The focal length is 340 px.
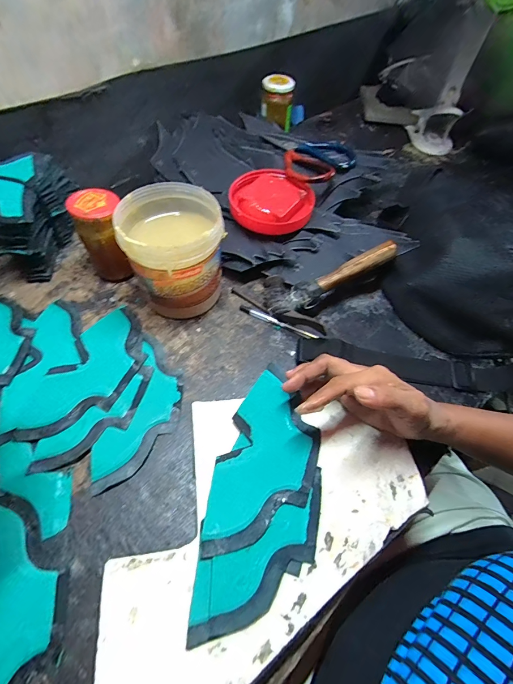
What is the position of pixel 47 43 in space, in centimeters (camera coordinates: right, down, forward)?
(-27.4, -39.1, 43.9)

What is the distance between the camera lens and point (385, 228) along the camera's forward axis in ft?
1.616

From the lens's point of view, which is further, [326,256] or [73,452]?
[326,256]

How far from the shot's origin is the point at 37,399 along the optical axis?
0.374 meters

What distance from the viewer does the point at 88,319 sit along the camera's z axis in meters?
0.451

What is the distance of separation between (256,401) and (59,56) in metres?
0.534

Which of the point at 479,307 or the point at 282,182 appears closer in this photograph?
the point at 479,307

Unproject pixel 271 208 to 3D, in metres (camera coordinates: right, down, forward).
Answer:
(0.021, -0.187, 0.469)

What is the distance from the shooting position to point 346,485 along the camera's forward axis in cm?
32.7

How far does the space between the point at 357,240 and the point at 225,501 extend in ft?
1.279

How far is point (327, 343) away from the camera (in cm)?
42.8

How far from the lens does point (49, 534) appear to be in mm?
308

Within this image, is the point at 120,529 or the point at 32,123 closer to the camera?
the point at 120,529

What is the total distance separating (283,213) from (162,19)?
360mm

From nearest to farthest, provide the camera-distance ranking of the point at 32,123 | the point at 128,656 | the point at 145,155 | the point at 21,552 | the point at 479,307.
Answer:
1. the point at 128,656
2. the point at 21,552
3. the point at 479,307
4. the point at 32,123
5. the point at 145,155

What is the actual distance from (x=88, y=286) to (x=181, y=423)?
0.258 meters

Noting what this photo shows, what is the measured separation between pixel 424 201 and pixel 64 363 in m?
0.528

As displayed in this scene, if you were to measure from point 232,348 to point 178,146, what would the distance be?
0.388m

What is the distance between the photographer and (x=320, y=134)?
75.0cm

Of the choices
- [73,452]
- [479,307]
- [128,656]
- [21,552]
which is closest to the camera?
[128,656]

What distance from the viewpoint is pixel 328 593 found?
278 mm

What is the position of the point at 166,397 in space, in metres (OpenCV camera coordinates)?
(-0.105, 0.065, 0.388)

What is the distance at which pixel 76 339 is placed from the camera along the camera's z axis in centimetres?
42.1
